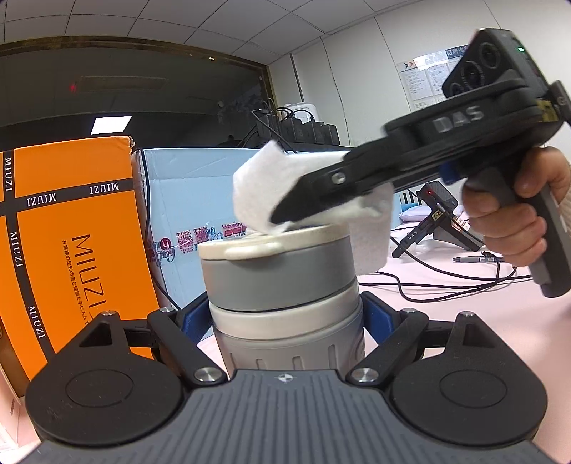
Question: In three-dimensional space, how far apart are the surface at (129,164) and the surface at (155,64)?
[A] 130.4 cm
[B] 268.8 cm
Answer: B

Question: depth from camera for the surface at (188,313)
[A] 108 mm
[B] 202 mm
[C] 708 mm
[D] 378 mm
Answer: A

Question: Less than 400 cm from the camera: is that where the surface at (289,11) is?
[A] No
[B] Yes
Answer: B

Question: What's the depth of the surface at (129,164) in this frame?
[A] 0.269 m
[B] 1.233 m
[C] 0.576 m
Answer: A

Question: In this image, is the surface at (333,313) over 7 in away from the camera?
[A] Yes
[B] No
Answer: B

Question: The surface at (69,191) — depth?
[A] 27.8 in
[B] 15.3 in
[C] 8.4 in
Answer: C

